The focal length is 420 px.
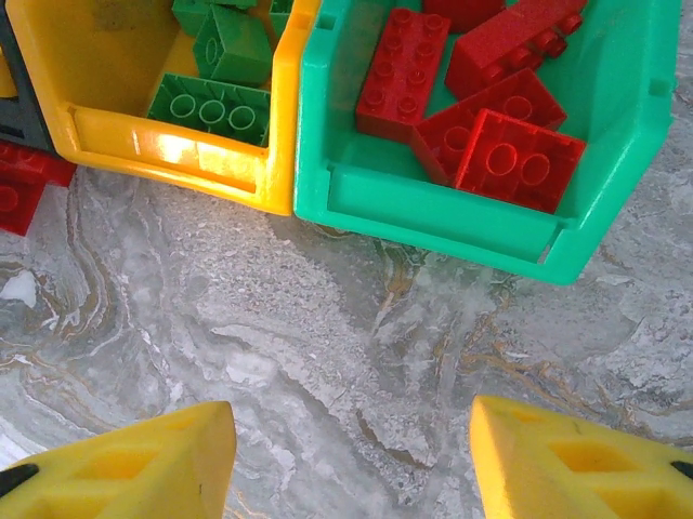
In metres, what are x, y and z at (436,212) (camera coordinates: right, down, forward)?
(0.035, -0.019, 0.168)

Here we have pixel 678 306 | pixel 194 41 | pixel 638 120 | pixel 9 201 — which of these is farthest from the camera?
pixel 194 41

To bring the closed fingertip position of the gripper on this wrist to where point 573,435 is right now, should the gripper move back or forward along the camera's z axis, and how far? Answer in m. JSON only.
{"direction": "back", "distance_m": 0.023}

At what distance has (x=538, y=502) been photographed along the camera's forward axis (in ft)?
0.20

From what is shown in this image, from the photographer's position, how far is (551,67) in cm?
21.6

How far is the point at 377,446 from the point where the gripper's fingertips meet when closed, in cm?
10.7

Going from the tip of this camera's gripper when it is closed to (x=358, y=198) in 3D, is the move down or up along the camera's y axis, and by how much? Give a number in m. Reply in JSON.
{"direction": "up", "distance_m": 0.060}

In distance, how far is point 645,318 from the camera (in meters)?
0.19

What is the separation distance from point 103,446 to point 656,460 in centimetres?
8.8

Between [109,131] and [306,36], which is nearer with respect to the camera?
[306,36]

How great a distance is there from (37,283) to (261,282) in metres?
0.12

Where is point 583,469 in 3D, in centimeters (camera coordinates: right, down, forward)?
(4.1, 3.6, 7.2)

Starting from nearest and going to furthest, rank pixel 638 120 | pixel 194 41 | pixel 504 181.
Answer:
pixel 638 120
pixel 504 181
pixel 194 41

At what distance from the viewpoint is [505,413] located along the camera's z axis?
80 mm

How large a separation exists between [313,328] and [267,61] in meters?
0.14

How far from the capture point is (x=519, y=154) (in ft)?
0.55

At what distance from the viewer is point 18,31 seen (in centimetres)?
16.8

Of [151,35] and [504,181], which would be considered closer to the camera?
[504,181]

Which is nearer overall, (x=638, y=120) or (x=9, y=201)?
(x=638, y=120)

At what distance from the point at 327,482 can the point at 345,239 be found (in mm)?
113

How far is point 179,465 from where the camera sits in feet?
0.22

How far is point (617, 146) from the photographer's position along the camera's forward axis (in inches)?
5.36

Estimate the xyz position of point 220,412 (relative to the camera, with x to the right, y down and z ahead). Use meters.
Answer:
(-0.026, 0.031, 0.085)

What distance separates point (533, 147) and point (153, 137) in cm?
16.0

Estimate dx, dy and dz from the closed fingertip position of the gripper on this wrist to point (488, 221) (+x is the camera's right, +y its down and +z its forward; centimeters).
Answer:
(5.4, -5.1, 7.1)

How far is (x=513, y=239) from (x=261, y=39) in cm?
16.5

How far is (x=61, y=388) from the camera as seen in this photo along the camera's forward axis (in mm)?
208
